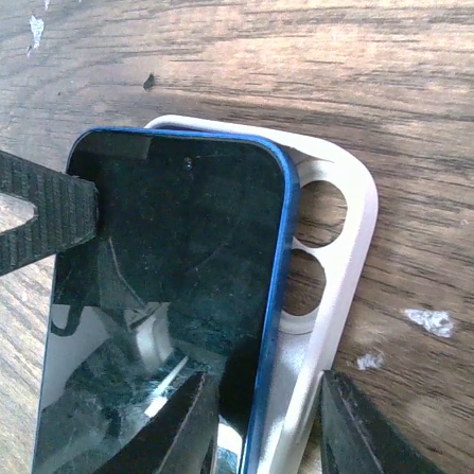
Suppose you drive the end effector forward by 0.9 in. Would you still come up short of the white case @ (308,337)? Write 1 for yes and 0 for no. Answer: 0
